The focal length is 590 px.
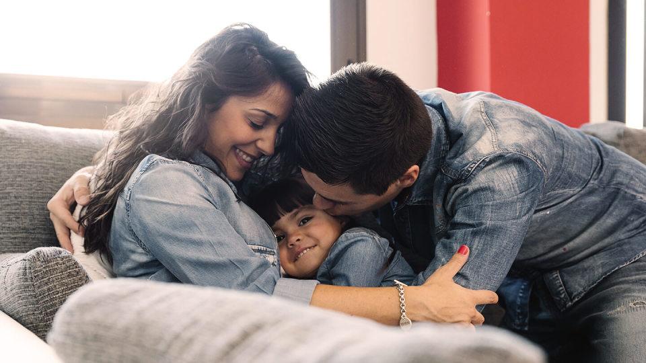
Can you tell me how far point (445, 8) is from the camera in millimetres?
2951

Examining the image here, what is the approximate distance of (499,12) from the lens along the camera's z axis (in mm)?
2734

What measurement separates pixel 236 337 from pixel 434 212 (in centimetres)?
95

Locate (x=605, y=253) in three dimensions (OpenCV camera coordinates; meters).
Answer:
(0.66, 0.17, 1.38)

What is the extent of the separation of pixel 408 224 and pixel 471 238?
0.31m

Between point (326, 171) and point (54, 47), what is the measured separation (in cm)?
164

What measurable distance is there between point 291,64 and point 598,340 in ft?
2.98

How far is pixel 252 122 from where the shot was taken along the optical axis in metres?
1.25

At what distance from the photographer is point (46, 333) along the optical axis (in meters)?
0.89

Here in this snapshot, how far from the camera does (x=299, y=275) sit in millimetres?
1396

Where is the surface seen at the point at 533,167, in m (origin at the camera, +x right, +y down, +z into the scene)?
(0.41, -0.03, 1.15)

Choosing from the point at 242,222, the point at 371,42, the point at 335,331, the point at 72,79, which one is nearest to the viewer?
the point at 335,331

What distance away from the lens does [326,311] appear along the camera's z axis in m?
0.40

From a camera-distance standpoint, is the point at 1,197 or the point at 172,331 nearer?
the point at 172,331

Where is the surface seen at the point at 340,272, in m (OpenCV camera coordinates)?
(0.04, 0.20, 1.29)

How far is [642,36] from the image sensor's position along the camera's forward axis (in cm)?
312

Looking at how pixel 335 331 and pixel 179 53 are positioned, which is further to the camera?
pixel 179 53

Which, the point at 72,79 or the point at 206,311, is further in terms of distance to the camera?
the point at 72,79

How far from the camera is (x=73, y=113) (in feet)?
7.55

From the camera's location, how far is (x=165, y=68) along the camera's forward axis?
8.27 ft

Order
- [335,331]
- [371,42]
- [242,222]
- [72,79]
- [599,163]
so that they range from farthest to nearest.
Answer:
1. [371,42]
2. [72,79]
3. [599,163]
4. [242,222]
5. [335,331]

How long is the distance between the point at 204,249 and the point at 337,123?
13.9 inches

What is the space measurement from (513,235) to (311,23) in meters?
1.98
